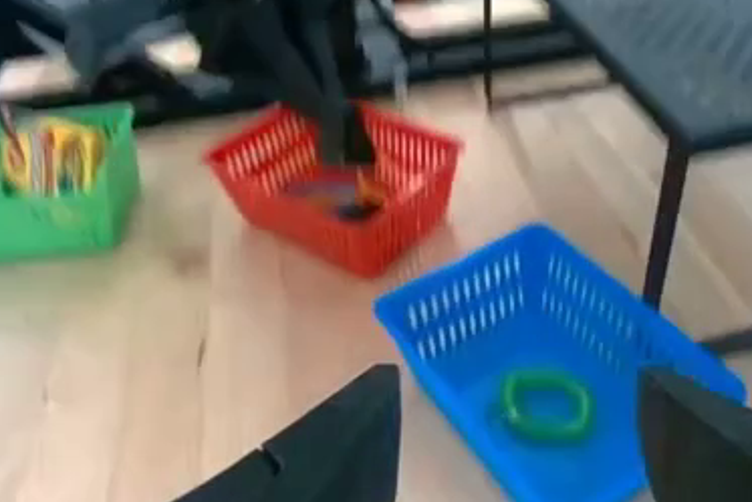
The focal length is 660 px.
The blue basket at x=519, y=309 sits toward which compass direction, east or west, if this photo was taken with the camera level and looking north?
east

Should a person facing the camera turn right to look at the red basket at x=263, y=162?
yes

